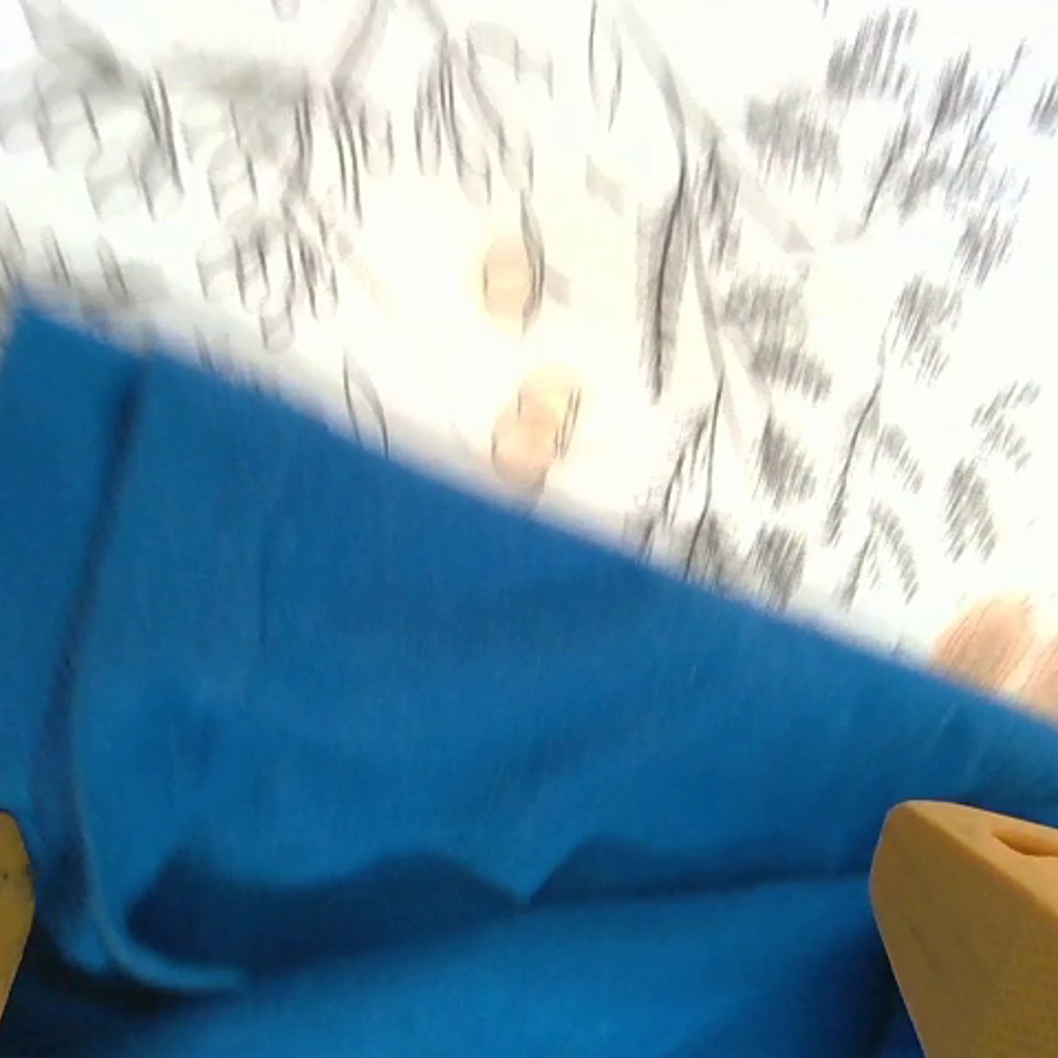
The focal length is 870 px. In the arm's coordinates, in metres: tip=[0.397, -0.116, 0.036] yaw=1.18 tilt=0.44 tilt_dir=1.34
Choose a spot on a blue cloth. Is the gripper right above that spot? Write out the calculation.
Blue cloth: at (397, 660)
Where the gripper would land: (380, 748)
Error right in the picture ≈ 0.004 m
Error up in the picture ≈ 0.011 m
Picture right, in the arm's axes = (cos(yaw), sin(yaw)) = (cos(1.18), sin(1.18)) = (0.381, 0.925)
Picture up, in the arm's axes = (-sin(yaw), cos(yaw)) = (-0.925, 0.381)
Move = error right × picture right + error up × picture up = 0.004 × (0.381, 0.925) + 0.011 × (-0.925, 0.381) = (-0.009, 0.008) m
New position = tip + move = (0.397, -0.116) + (-0.009, 0.008) = (0.388, -0.108) m
Length of the move = √((-0.009)² + 0.008²) = 0.012 m
Lined up (within 0.02 m)? 0.012 < 0.02, so yes
